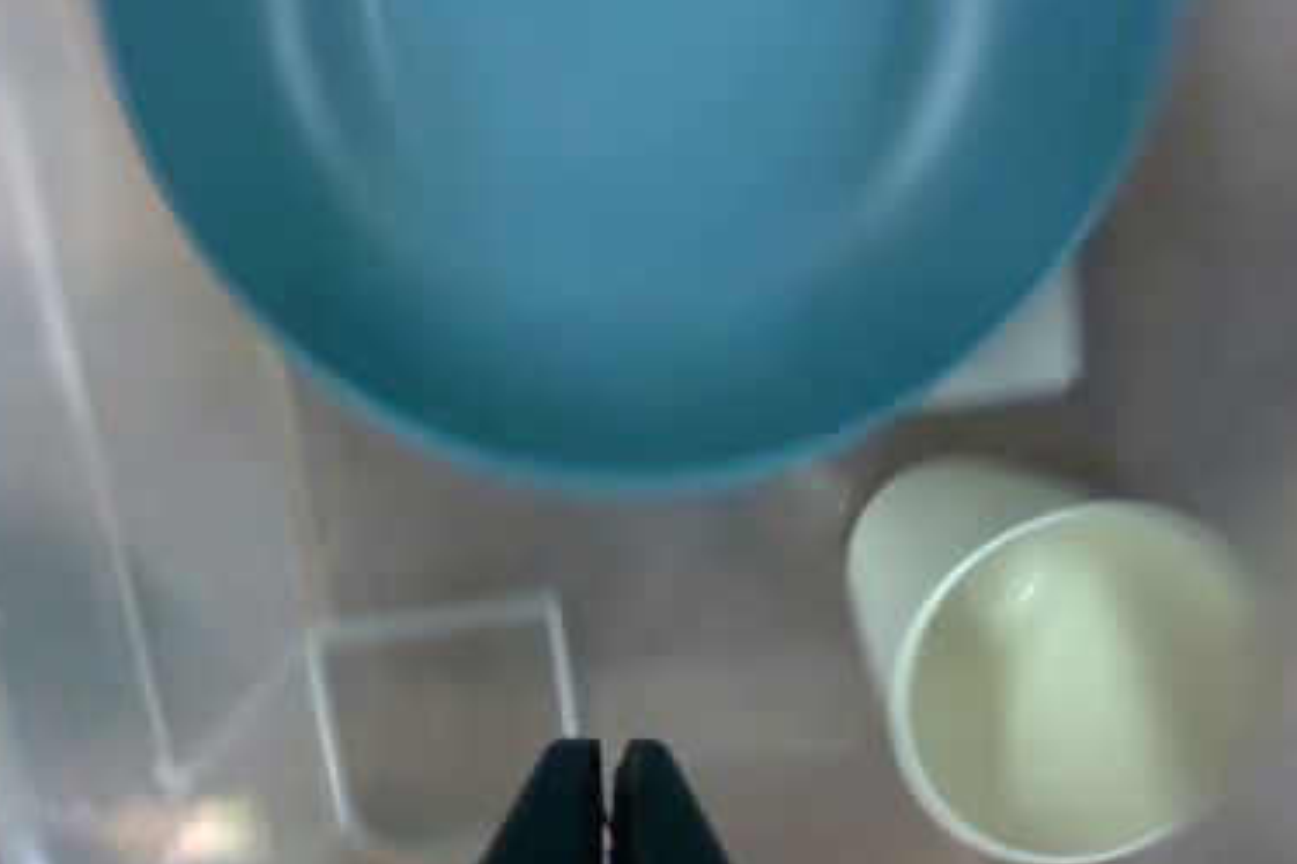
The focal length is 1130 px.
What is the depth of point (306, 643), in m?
0.31
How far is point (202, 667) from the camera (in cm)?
31.4
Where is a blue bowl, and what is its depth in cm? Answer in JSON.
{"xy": [636, 60], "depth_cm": 27.2}
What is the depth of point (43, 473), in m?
0.30
